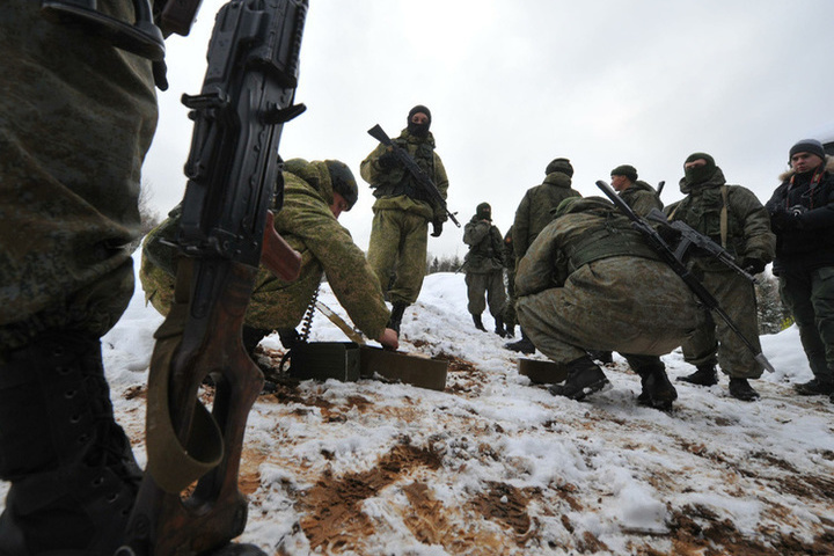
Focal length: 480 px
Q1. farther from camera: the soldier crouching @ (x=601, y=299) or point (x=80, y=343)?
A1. My answer is the soldier crouching @ (x=601, y=299).

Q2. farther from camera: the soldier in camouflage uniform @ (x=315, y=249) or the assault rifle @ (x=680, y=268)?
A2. My answer is the assault rifle.

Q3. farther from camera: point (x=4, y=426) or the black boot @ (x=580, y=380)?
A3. My answer is the black boot @ (x=580, y=380).

